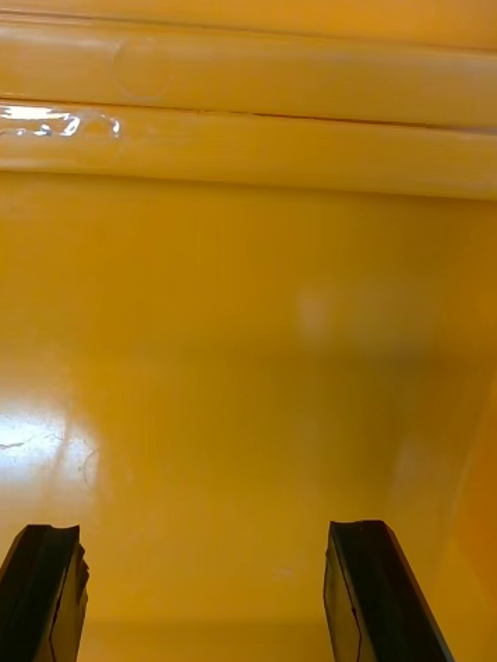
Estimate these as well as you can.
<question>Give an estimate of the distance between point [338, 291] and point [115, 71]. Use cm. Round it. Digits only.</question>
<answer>12</answer>
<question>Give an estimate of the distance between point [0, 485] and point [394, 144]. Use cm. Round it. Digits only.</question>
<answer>20</answer>
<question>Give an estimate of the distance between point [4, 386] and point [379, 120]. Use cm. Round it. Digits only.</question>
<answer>16</answer>
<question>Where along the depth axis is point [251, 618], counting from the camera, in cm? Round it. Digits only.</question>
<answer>28</answer>
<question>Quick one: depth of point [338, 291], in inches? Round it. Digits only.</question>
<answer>8</answer>
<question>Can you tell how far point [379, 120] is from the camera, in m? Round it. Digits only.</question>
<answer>0.13</answer>
